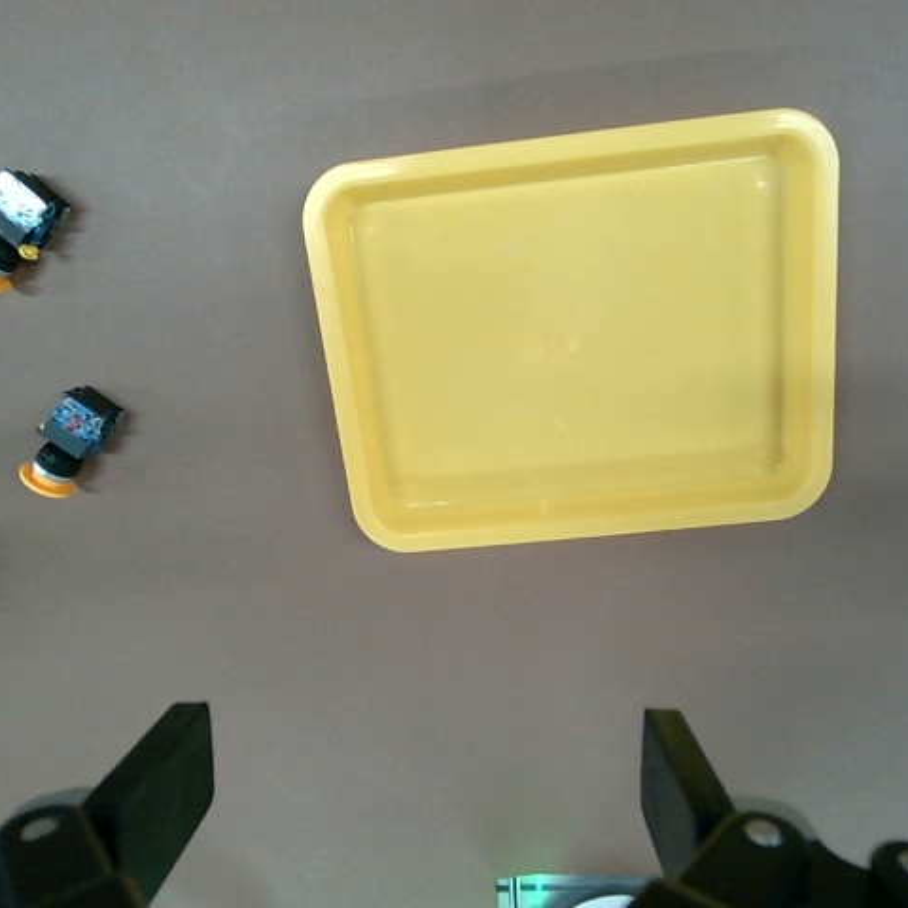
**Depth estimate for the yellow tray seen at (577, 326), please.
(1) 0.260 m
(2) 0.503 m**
(2)

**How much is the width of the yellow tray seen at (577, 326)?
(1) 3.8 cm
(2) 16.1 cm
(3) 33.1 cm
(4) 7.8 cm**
(3)

